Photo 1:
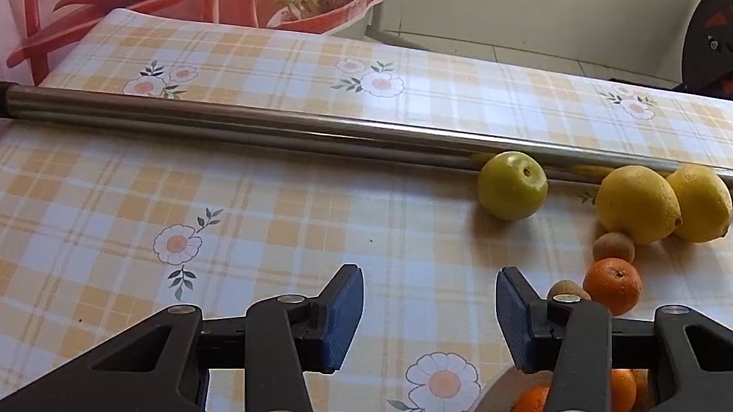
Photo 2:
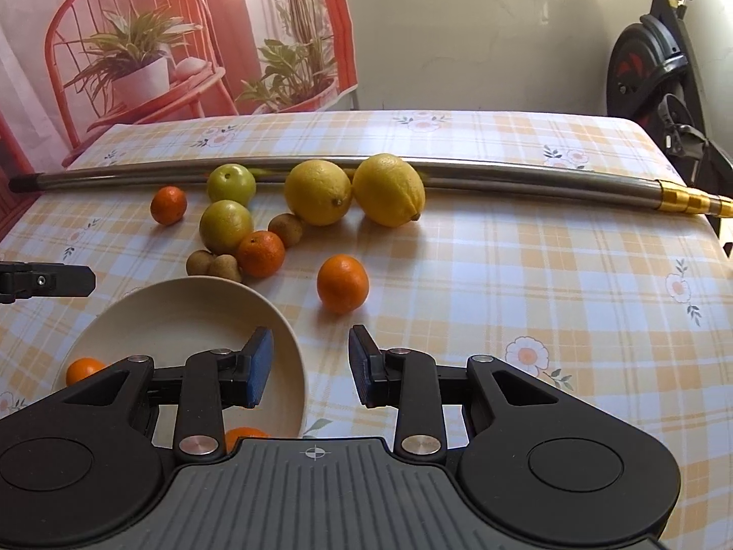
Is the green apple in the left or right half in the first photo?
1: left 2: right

2

